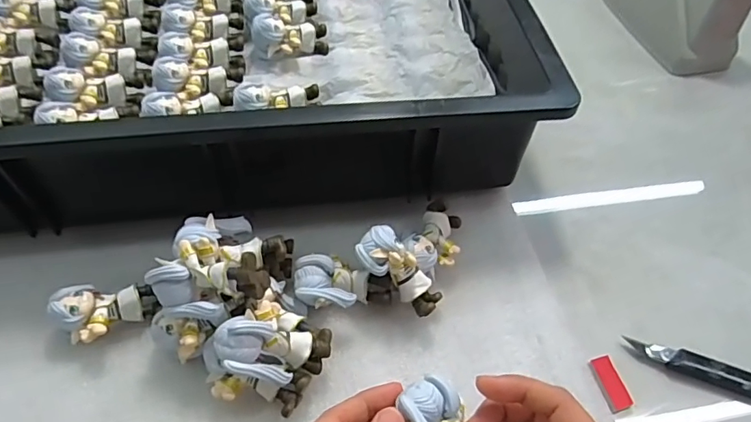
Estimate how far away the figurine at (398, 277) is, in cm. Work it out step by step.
Opposite edges: (361, 238), (429, 315)
True size ≈ 6.4 cm
Apparent size = √((429 − 361)² + (315 − 238)²) = 103 px
Focal length ≈ 510 px
Distance from the camera = focal length × true size / apparent size = 510 × 6.4 / 103 = 31.7 cm
